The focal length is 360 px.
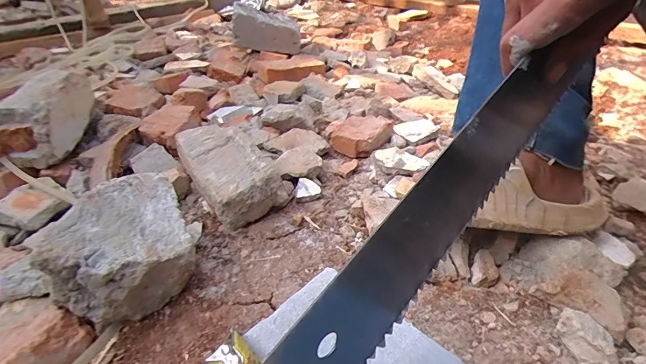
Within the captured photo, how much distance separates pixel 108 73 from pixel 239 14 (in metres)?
0.37

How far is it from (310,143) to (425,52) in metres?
0.69

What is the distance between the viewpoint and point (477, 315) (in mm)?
365

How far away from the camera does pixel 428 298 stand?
0.38 metres

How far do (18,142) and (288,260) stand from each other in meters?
0.45

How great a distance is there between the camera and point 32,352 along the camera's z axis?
297 millimetres

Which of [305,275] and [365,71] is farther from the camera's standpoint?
[365,71]

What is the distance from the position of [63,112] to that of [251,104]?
1.173ft

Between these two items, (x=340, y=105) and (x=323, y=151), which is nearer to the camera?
(x=323, y=151)

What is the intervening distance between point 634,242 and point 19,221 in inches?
30.96

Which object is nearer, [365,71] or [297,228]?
[297,228]

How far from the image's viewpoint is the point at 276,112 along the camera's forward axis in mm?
682

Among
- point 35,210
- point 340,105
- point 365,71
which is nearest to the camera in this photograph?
point 35,210

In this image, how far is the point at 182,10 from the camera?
1.49 metres

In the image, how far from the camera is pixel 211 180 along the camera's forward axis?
466mm

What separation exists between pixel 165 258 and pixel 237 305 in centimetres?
8.9

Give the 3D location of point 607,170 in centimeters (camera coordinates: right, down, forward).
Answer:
(46.0, -1.8, 58.1)

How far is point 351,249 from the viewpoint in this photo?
44.4cm

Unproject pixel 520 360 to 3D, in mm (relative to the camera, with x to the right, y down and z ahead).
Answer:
(178, 160, 322)

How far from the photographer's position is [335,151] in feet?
2.20

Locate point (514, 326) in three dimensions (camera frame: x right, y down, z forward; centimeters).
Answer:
(18.9, 14.2, 35.4)

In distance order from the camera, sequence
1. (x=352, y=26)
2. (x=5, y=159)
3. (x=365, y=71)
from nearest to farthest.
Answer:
(x=5, y=159) < (x=365, y=71) < (x=352, y=26)

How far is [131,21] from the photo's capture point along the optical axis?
1.23 m
